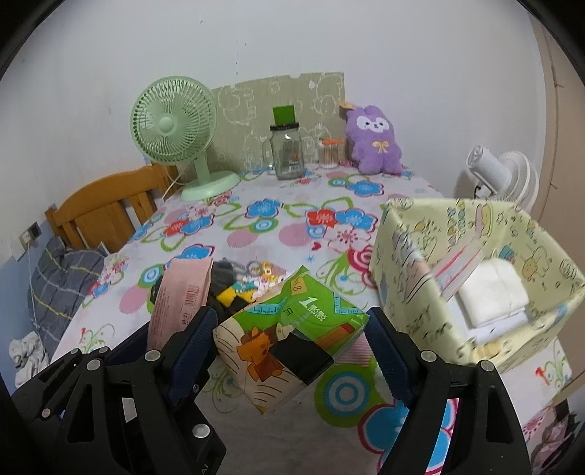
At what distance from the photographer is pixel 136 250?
14.70 inches

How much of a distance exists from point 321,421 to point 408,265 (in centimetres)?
13.1

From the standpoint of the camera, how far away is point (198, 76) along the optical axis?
472 mm

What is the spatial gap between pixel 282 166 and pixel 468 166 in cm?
59.2

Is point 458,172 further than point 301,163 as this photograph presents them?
Yes

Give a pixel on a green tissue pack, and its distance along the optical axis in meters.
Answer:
(289,336), 0.101 meters

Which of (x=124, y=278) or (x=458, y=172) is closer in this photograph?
(x=124, y=278)

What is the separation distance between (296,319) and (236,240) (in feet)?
0.851

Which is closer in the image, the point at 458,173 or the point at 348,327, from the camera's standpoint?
the point at 348,327

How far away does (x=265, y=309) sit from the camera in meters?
0.119

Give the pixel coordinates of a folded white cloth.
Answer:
(492, 296)

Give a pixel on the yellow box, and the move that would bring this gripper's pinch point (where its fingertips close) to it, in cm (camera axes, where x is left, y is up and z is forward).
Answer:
(472,292), offset (-19.1, -0.8, 4.9)

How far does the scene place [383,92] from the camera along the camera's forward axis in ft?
1.647

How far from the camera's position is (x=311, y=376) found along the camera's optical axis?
0.292 feet

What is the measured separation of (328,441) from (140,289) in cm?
30.9

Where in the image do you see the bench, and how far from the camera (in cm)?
(256, 435), 12.8 cm

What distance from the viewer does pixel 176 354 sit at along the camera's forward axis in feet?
0.234

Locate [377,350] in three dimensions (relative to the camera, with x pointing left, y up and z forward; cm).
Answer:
(-4.0, -4.6, 9.2)

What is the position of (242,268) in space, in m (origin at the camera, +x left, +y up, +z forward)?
(0.059, -0.021, 0.273)

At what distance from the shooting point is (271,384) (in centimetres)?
8.8

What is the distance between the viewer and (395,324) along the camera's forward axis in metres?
0.156
